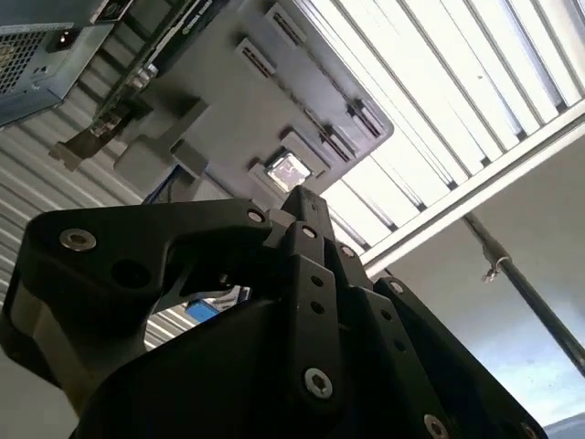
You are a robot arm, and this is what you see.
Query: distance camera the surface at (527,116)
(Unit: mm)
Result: 348 millimeters
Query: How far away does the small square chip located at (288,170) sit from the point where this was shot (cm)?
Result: 36.0 centimeters
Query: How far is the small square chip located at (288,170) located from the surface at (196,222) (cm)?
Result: 27.0 centimeters
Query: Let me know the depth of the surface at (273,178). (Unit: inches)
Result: 14.5 inches
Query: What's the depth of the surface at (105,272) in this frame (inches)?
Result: 2.7 inches
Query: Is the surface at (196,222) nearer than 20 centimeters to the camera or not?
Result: yep
